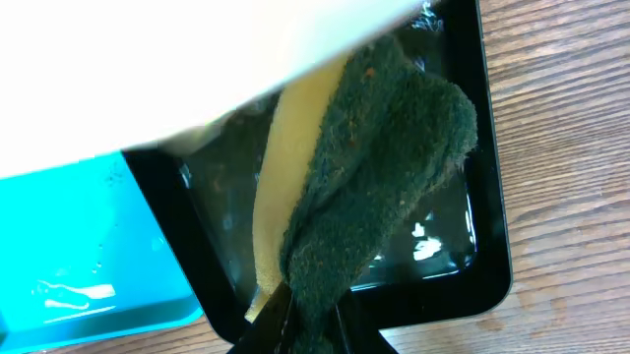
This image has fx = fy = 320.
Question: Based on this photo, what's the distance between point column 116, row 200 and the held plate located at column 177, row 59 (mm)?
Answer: ~113 millimeters

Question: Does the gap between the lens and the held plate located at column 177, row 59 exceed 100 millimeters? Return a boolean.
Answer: True

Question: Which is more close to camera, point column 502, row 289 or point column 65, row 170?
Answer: Point column 502, row 289

